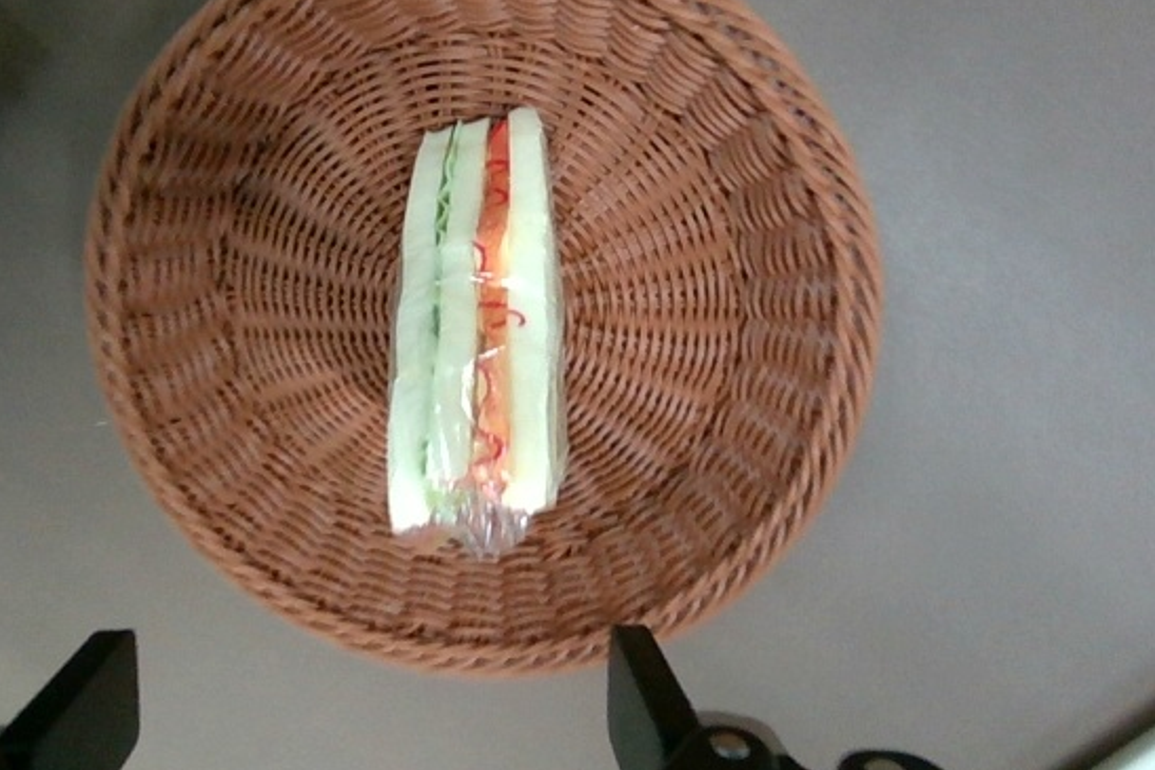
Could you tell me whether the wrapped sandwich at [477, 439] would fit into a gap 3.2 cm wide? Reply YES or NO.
NO
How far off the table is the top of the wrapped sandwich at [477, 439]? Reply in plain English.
Measured up from the table, the highest point of the wrapped sandwich at [477, 439] is at 9.7 cm.
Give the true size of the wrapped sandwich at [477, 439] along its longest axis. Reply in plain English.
The physical length of the wrapped sandwich at [477, 439] comes to roughly 15.5 cm.
